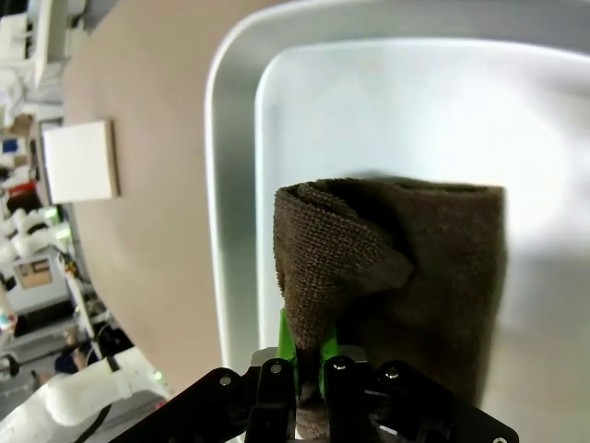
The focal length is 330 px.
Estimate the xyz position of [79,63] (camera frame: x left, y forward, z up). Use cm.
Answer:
(41.0, 49.1, 31.3)

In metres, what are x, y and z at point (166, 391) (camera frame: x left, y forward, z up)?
(0.340, 0.773, -0.432)

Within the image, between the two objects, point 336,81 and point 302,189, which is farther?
point 336,81

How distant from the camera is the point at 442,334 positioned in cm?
12.6

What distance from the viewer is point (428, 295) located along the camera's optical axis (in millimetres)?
126

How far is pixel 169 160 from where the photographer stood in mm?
284

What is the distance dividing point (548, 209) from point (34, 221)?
284.0 cm

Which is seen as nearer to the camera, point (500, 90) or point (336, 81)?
point (500, 90)

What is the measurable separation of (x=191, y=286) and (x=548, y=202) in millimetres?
294

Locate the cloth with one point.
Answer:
(387, 268)

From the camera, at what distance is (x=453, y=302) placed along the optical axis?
121 millimetres

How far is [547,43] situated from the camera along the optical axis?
0.080 metres

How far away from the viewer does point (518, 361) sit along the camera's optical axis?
0.114 meters

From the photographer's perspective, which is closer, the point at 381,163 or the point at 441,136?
the point at 441,136

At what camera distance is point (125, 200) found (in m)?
0.401

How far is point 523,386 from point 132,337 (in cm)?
65.6

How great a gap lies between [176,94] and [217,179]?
11.5cm

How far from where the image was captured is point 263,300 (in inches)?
8.84
